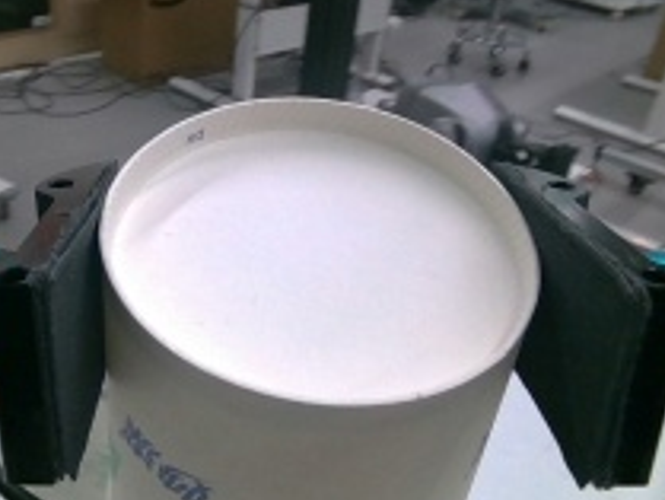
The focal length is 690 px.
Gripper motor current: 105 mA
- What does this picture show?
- It shows a close view of a white round container between a gripper's dark jaws, in a room with furniture and cables in the background.
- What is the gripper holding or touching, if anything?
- It has a white cylindrical container between its two dark pads.
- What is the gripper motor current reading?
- 105 mA
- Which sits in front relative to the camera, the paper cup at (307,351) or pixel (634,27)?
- the paper cup at (307,351)
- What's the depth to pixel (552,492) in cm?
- approx. 43 cm
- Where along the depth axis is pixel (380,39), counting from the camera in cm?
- approx. 286 cm
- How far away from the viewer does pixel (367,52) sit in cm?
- approx. 286 cm
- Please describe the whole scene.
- A white cylindrical container with a round, recessed white top sits between two dark gripper pads, with some blue lettering on its side. Behind it is a cluttered room with a grey floor, a brown box, loose cables and the wheeled or pale legs of some furniture.
